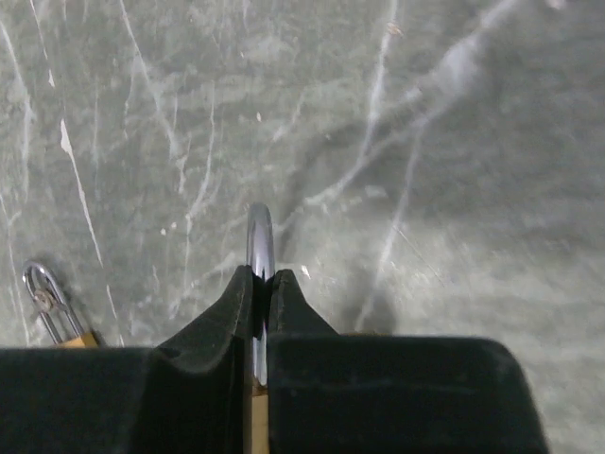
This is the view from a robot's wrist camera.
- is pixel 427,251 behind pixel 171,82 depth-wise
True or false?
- false
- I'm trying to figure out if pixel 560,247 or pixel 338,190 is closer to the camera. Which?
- Closer: pixel 560,247
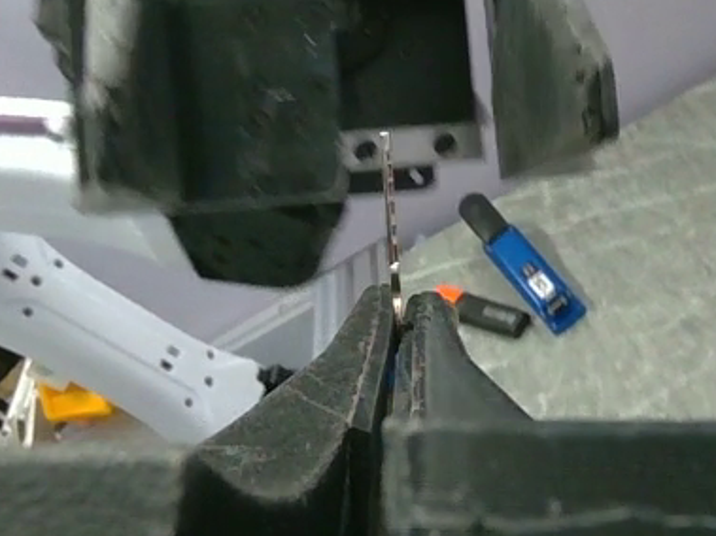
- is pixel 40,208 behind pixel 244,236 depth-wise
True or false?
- true
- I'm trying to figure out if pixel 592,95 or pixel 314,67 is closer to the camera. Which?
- Closer: pixel 592,95
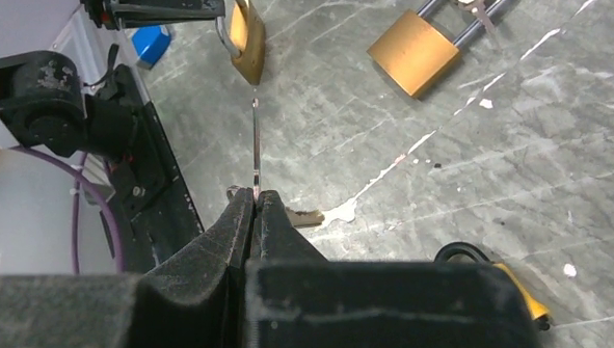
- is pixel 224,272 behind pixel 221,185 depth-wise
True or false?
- false
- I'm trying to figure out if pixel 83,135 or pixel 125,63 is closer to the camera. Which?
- Closer: pixel 83,135
